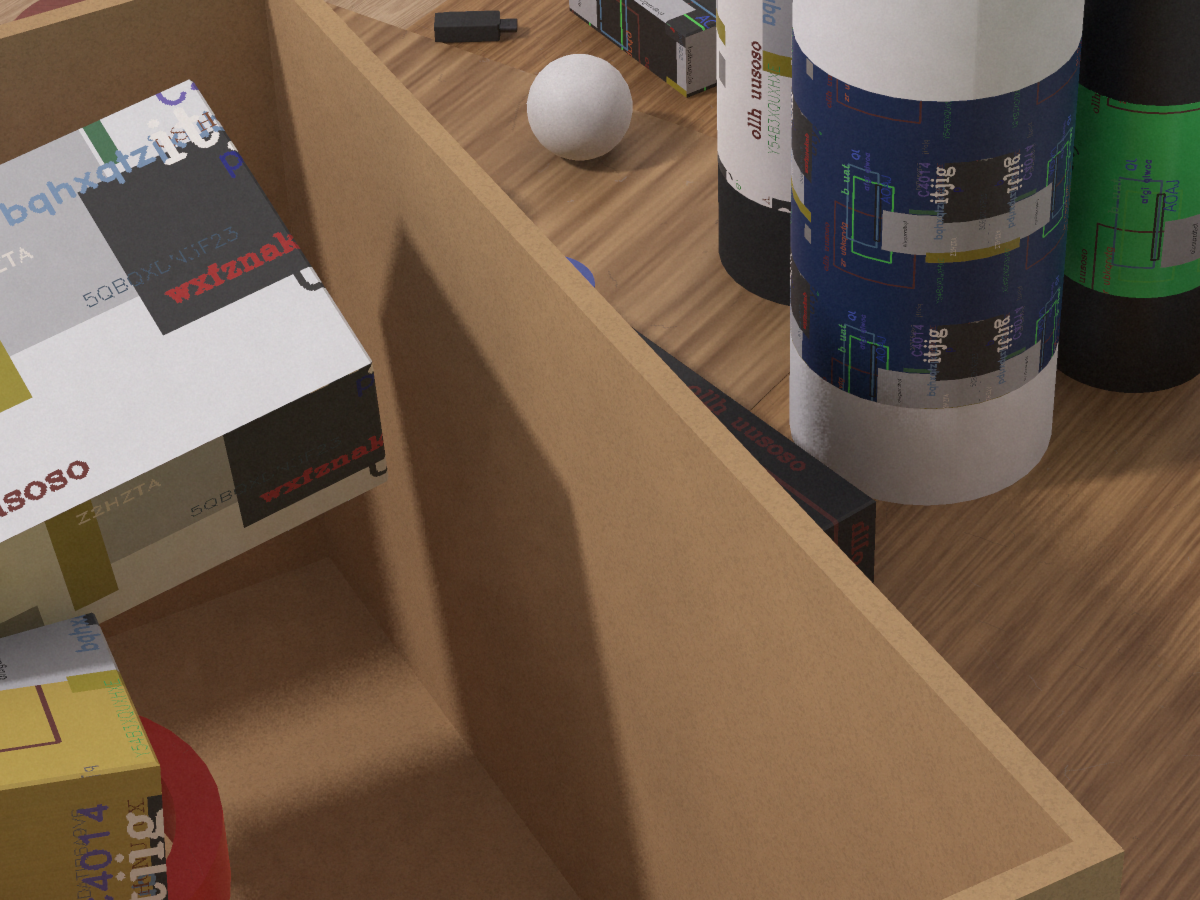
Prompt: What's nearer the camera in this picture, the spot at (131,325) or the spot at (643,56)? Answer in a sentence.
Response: Of the spot at (131,325) and the spot at (643,56), the shallower in depth is the spot at (131,325).

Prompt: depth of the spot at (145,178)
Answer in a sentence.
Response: From the viewpoint of this photo, the spot at (145,178) is 763mm away.

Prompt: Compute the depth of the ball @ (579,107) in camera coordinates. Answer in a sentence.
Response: The distance from the camera to the ball @ (579,107) is 1139mm.

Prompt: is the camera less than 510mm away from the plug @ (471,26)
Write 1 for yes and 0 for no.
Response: 0

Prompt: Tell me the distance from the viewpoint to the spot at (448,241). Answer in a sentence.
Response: From the lens, the spot at (448,241) is about 787mm away.

